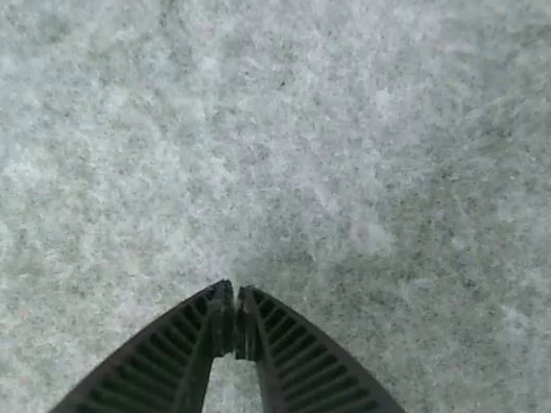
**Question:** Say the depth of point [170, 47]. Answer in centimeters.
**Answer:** About 14.1 centimeters

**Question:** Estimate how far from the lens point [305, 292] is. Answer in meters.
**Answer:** About 0.137 meters

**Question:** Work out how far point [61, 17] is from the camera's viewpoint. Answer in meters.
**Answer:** About 0.143 meters

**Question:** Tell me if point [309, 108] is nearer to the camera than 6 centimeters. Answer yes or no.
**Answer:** No

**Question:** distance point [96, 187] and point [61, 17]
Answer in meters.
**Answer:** About 0.053 meters

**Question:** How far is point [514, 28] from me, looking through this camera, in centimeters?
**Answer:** About 14.2 centimeters

